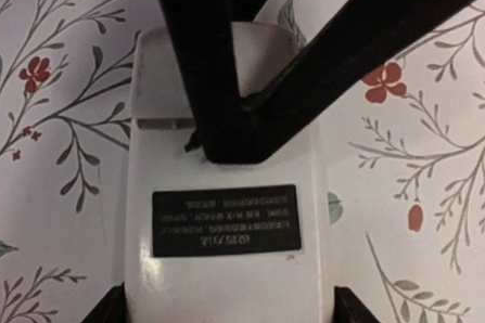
So if I just push forward from here, do I pass within 16 mm of the black label?
Options: No | Yes
Answer: No
Quick one: depth of the black label?
Options: 147 mm | 243 mm | 402 mm | 89 mm
Answer: 89 mm
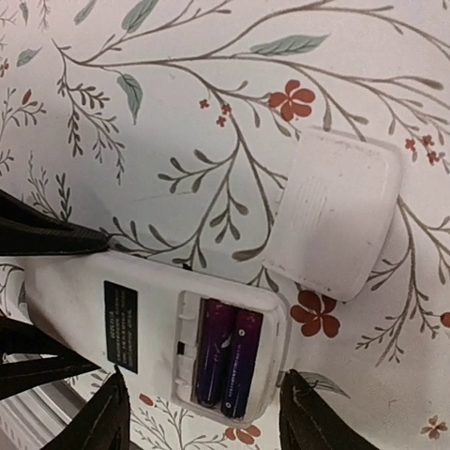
So if I just push forward from here, do I pass within 9.3 mm of the purple battery at 248,322?
Options: No | Yes
Answer: No
Quick one: depth of the purple battery at 248,322?
Options: 210 mm | 99 mm | 445 mm
Answer: 99 mm
